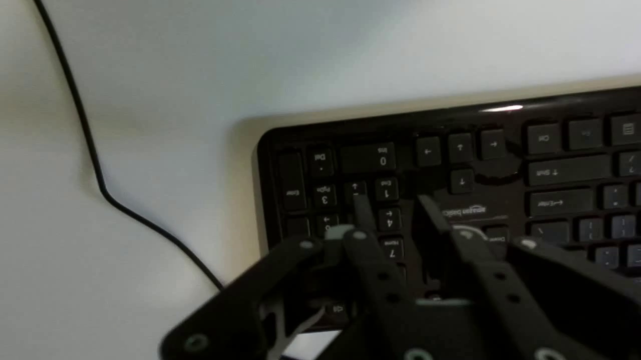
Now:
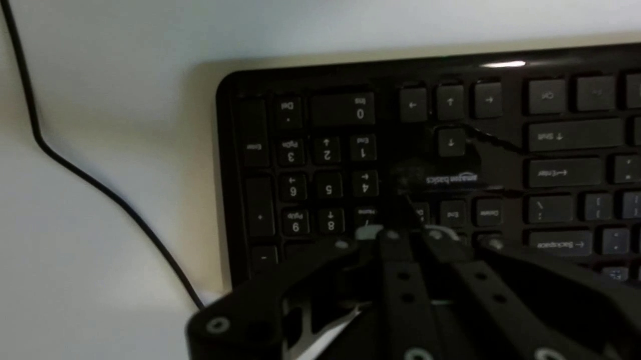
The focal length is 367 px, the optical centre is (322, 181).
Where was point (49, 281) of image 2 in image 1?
[116, 310]
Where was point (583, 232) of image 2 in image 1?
[578, 251]
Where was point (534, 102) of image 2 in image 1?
[532, 144]
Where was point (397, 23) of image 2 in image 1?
[410, 79]
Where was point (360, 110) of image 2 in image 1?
[383, 158]
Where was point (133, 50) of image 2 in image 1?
[182, 113]
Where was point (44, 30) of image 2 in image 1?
[105, 99]
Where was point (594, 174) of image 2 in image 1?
[586, 202]
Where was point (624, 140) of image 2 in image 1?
[611, 172]
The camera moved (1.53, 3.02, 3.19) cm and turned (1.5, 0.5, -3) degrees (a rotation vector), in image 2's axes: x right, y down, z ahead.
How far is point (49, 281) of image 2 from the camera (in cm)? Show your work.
Same point in image 1: (116, 310)
Lens distortion: small
Corrected for the turn = (116, 310) rotated by (-1.5, -0.5, 3) degrees = (103, 310)
Parallax in x = 103 − 49 = 54 px
Pixels from centre = 103 − 322 = -219 px
Depth = (focal length × move right − pixels from centre × move ahead) / parallax = (367 × 1.53 − (-219) × 3.19) / 54 = (561.51 − (-698.61)) / 54 = 1260.12 / 54 = 23.3 cm
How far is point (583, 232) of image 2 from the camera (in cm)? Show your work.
Same point in image 1: (578, 251)
Lens distortion: small
Corrected for the turn = (578, 251) rotated by (-1.5, -0.5, 3) degrees = (570, 274)
Parallax in y = 274 − 232 = 42 px
Pixels from centre = 274 − 181 = 93 px
Depth = (focal length × move down − pixels from centre × move ahead) / parallax = (367 × 3.02 − 93 × 3.19) / 42 = (1108.34 − 296.67) / 42 = 811.67 / 42 = 19.3 cm
